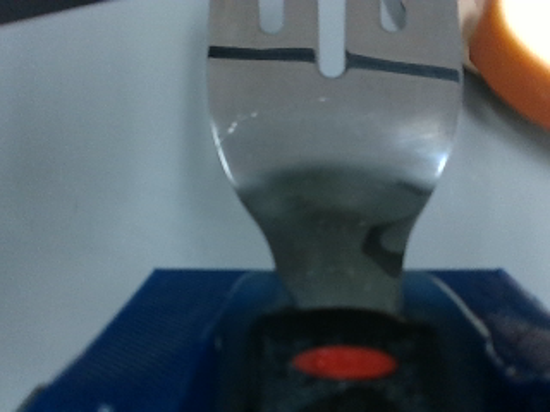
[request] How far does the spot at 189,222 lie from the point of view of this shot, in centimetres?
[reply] 17.3cm
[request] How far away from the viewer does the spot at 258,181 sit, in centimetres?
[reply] 10.8cm
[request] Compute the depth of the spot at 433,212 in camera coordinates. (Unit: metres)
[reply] 0.168m
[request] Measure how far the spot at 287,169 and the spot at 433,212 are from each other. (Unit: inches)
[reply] 3.0in
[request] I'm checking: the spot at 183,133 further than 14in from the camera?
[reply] nope
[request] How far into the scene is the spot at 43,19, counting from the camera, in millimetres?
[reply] 216mm
